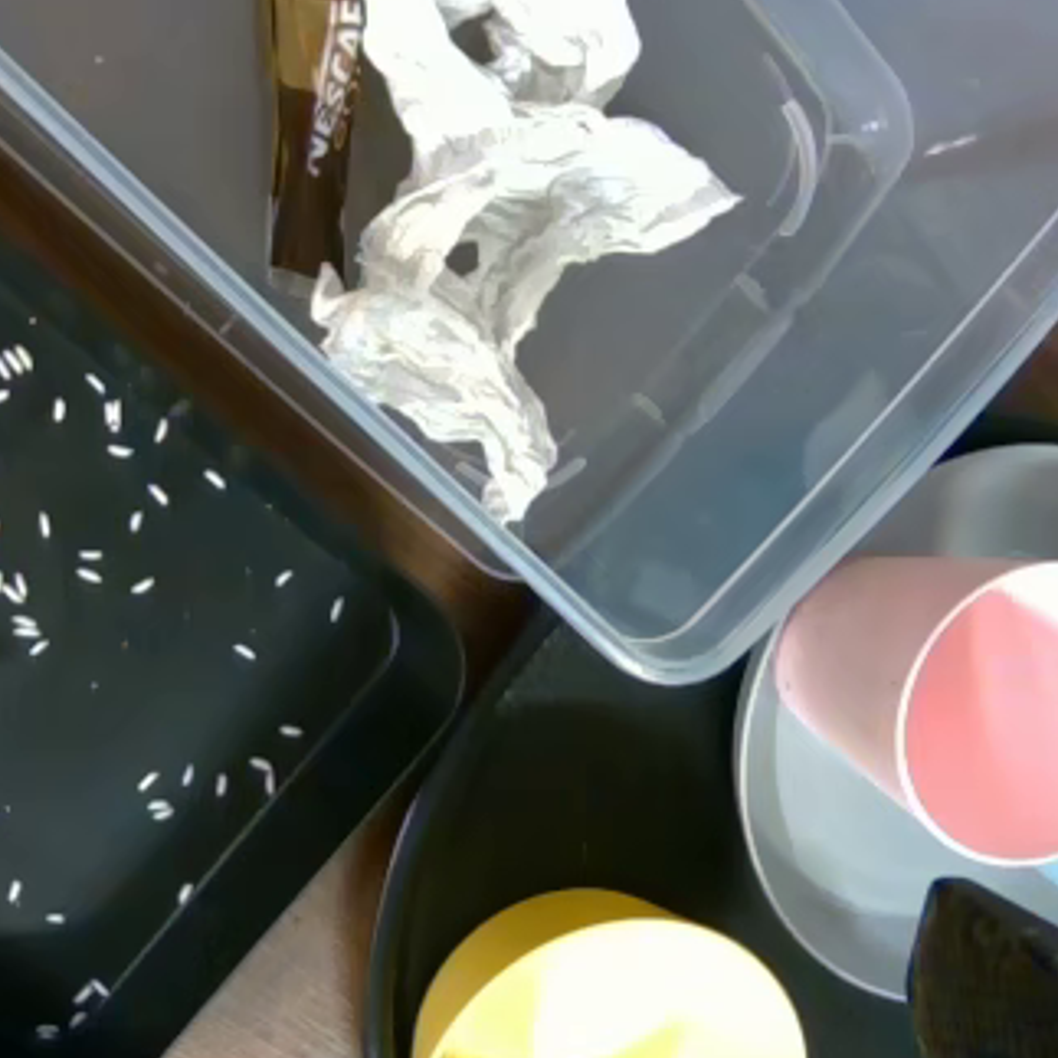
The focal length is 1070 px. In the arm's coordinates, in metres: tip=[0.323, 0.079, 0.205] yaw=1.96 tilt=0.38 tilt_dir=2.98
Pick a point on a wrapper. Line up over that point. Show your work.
Wrapper: pixel (309, 122)
Where the gripper would land: (250, 585)
Error right in the image ≈ 0.011 m
Error up in the image ≈ 0.117 m
Image right, in the arm's axes = (cos(yaw), sin(yaw)) = (cos(1.96), sin(1.96)) = (-0.379, 0.925)
Image up, in the arm's axes = (-sin(yaw), cos(yaw)) = (-0.925, -0.379)
Move = error right × image right + error up × image up = 0.011 × (-0.379, 0.925) + 0.117 × (-0.925, -0.379) = (-0.112, -0.034) m
New position = tip + move = (0.323, 0.079) + (-0.112, -0.034) = (0.211, 0.045) m
Distance to move = √((-0.112)² + (-0.034)²) = 0.117 m
Lined up before moving (within 0.02 m)? 0.117 ≥ 0.02, so no
